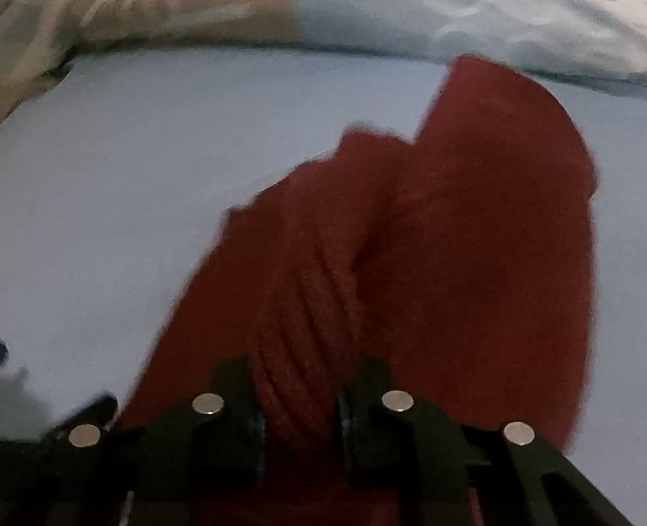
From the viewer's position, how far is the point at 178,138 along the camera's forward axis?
42.9cm

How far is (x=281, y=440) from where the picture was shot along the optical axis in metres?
0.087

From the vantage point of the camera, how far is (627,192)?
312 mm

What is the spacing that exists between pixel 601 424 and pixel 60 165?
0.615 metres

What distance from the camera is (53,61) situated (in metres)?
0.685

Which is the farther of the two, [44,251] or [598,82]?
[598,82]

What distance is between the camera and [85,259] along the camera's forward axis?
12.61 inches

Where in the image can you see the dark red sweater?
[423,267]

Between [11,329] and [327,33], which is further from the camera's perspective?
[327,33]

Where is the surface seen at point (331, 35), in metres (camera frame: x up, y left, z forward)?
(0.328, -0.016, 0.515)

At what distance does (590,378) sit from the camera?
0.714ft

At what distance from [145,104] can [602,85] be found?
0.661 metres

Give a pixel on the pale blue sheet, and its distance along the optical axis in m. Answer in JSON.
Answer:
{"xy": [87, 175], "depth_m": 0.405}

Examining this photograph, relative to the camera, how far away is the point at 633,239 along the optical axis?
27.8 centimetres

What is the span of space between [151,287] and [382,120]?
0.951 feet

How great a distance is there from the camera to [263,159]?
1.272 ft

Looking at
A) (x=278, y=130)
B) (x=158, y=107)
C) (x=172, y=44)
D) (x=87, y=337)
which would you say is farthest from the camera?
(x=172, y=44)

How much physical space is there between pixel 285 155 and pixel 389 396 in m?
0.338

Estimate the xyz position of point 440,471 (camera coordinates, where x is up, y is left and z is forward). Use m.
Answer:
(-0.036, -0.021, 0.060)
